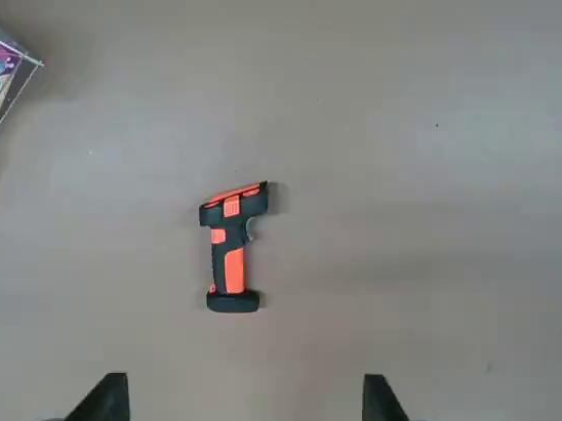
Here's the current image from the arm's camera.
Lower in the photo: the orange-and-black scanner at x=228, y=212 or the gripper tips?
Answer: the gripper tips
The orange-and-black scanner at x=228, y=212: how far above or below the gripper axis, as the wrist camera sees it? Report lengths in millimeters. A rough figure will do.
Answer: up 54
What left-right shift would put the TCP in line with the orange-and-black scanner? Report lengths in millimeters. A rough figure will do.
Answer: left 55
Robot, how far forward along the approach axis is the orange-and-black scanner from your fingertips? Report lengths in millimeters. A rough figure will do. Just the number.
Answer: 399
